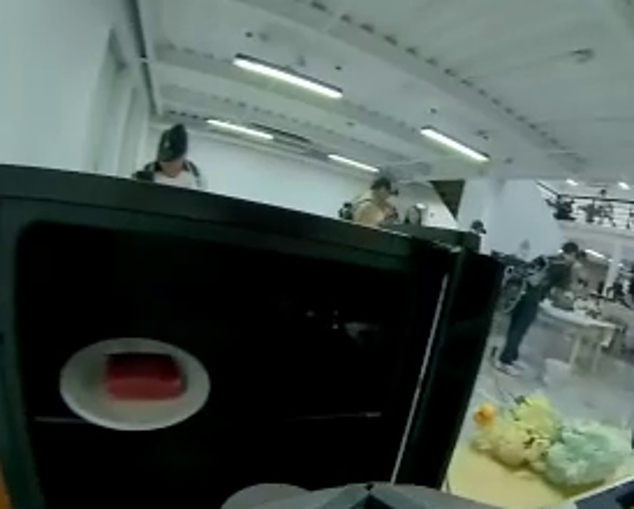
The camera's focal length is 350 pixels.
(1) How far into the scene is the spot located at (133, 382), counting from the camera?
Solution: Depth: 0.9 ft.
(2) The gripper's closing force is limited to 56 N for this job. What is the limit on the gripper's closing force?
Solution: 56 N
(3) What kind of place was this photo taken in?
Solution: It is a large indoor room with white walls, ceiling lights and people at work.
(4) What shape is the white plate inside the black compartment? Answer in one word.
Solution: Round
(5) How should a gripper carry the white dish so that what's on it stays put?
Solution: Grip it firmly by the rim and keep it level while moving it slowly.
